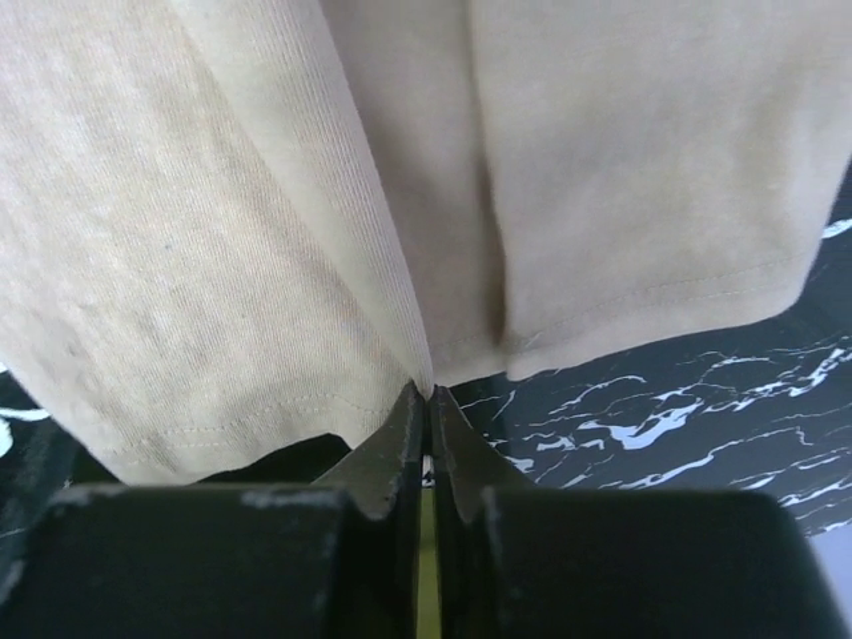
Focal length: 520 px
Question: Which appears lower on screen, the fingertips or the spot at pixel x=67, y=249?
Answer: the fingertips

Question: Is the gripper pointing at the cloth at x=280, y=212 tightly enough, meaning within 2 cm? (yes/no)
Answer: no

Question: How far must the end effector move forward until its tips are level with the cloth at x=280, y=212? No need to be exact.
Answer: 2 cm

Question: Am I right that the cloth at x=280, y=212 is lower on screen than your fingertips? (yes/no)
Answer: no

